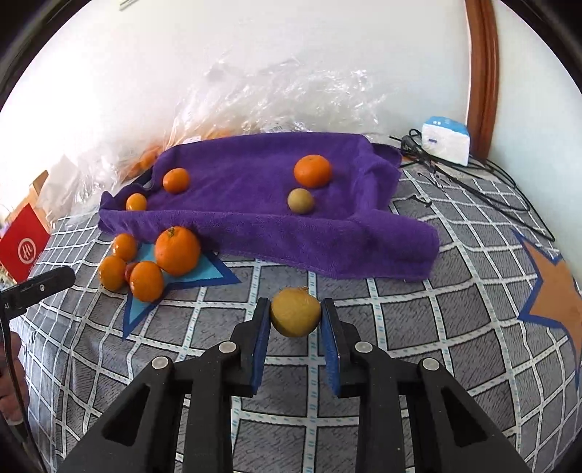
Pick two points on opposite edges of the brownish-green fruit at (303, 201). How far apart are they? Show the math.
Actual span: about 2.5 cm
Opposite edges: (287, 201), (314, 201)
Span in pixels = 314 - 287 = 27 px
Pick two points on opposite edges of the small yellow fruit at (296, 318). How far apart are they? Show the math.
Actual span: about 2.6 cm
Opposite edges: (296, 287), (296, 337)
Span in pixels = 337 - 287 = 50 px
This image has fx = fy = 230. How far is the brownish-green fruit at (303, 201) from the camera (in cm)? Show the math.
Distance from the camera = focal length * actual span / span in pixels = 230 * 2.5 / 27 = 21.3 cm
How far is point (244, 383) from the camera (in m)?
0.061
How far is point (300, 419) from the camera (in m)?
0.094
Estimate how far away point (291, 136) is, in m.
0.302
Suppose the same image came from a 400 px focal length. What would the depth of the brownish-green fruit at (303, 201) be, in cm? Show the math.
Distance from the camera = focal length * actual span / span in pixels = 400 * 2.5 / 27 = 37.0 cm
